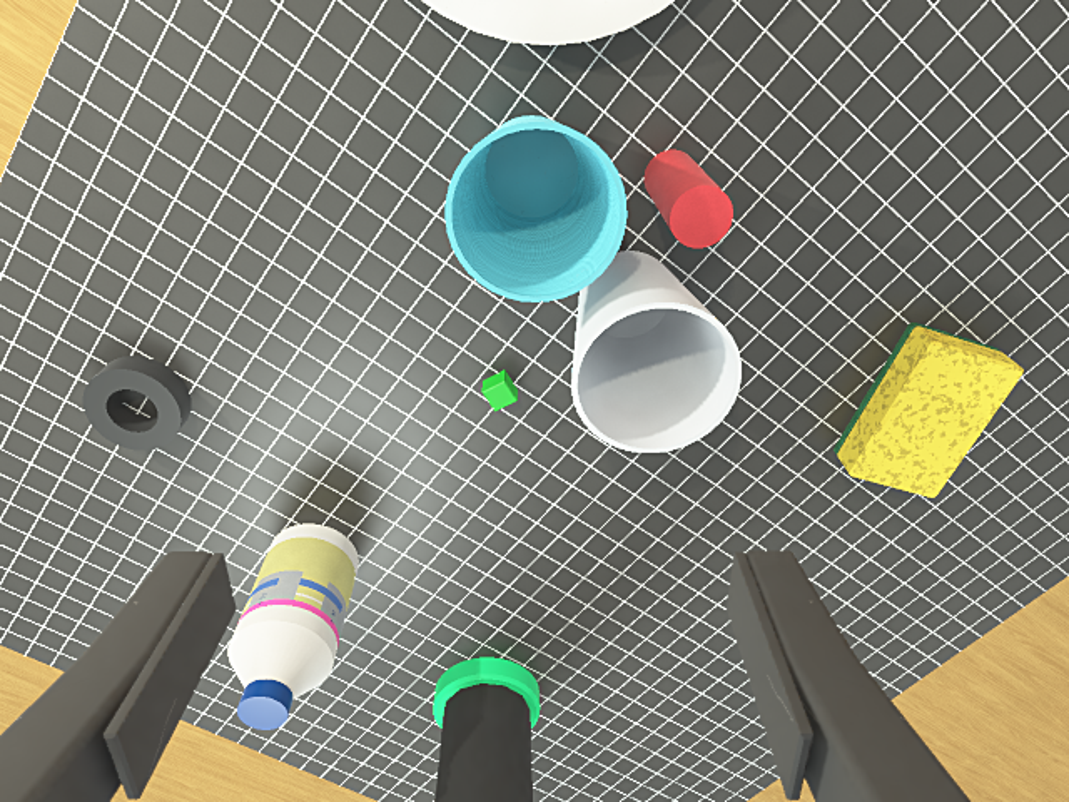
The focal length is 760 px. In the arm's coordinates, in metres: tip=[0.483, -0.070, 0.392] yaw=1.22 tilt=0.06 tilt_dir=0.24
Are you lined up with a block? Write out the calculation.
Block: at (500, 390)
Spot straight below the gripper: (502, 143)
Offset right in the picture ≈ -0.005 m
Offset up in the picture ≈ -0.151 m
Picture right, in the arm's axes = (cos(yaw), sin(yaw)) = (cos(1.22), sin(1.22)) = (0.344, 0.939)
Picture up, in the arm's axes = (-sin(yaw), cos(yaw)) = (-0.939, 0.344)
Move = offset right × picture right + offset up × picture up = -0.005 × (0.344, 0.939) + (-0.151) × (-0.939, 0.344) = (0.140, -0.057) m
Goal = tip + move = (0.483, -0.070) + (0.140, -0.057) = (0.623, -0.127) m
Distance to move = √(0.140² + (-0.057)²) = 0.151 m
Lined up (within 0.02 m)? 0.151 ≥ 0.02, so no
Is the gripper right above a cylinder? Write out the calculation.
Cylinder: at (689, 199)
Spot straight below the gripper: (502, 143)
Offset right in the picture ≈ 0.091 m
Offset up in the picture ≈ -0.012 m
Picture right, in the arm's axes = (cos(yaw), sin(yaw)) = (cos(1.22), sin(1.22)) = (0.344, 0.939)
Picture up, in the arm's axes = (-sin(yaw), cos(yaw)) = (-0.939, 0.344)
Move = offset right × picture right + offset up × picture up = 0.091 × (0.344, 0.939) + (-0.012) × (-0.939, 0.344) = (0.043, 0.081) m
Goal = tip + move = (0.483, -0.070) + (0.043, 0.081) = (0.526, 0.011) m
Distance to move = √(0.043² + 0.081²) = 0.092 m
Lined up (within 0.02 m)? 0.092 ≥ 0.02, so no
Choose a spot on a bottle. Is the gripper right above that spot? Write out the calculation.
Bottle: at (293, 622)
Spot straight below the gripper: (502, 143)
Offset right in the picture ≈ -0.138 m
Offset up in the picture ≈ -0.272 m
Picture right, in the arm's axes = (cos(yaw), sin(yaw)) = (cos(1.22), sin(1.22)) = (0.344, 0.939)
Picture up, in the arm's axes = (-sin(yaw), cos(yaw)) = (-0.939, 0.344)
Move = offset right × picture right + offset up × picture up = -0.138 × (0.344, 0.939) + (-0.272) × (-0.939, 0.344) = (0.208, -0.223) m
Goal = tip + move = (0.483, -0.070) + (0.208, -0.223) = (0.691, -0.293) m
Distance to move = √(0.208² + (-0.223)²) = 0.305 m
Lined up (within 0.02 m)? 0.305 ≥ 0.02, so no
